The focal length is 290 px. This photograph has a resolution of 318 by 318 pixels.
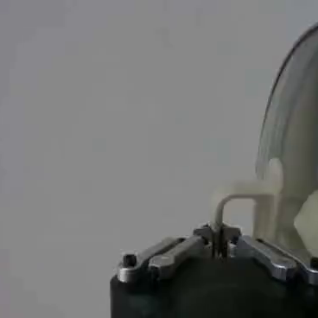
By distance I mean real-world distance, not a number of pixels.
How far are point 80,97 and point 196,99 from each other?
8.20 inches

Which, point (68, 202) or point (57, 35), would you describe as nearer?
point (57, 35)

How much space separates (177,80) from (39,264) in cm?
45.1

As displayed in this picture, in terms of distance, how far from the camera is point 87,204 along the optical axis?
572mm

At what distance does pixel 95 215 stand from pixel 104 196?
0.142 ft

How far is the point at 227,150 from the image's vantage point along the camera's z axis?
0.53 meters

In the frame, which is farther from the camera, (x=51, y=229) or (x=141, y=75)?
(x=51, y=229)

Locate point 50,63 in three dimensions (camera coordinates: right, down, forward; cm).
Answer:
(-18.5, -16.6, 52.7)

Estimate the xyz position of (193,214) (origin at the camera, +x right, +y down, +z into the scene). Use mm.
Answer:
(71, 110, 560)

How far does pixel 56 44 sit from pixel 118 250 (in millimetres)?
396

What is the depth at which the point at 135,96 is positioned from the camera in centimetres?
52.6

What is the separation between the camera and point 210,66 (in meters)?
0.50

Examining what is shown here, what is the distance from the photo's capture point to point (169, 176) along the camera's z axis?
0.55 m

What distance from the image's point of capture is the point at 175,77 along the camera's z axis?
51.1 centimetres

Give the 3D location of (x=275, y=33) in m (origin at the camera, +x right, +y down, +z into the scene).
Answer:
(0.205, -0.220, 0.473)

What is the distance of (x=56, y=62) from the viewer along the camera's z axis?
0.53m

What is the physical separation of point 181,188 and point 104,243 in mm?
189

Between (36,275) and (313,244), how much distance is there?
545mm

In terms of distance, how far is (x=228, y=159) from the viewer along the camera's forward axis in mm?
531

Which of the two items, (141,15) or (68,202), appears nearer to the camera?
(141,15)

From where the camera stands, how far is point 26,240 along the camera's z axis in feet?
1.96
